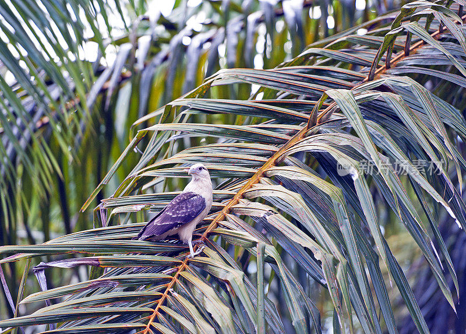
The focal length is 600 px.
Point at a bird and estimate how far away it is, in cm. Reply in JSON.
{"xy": [183, 211], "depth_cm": 219.6}
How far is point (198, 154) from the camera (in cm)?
232.9
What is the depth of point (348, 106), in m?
1.976
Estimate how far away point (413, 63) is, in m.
2.522
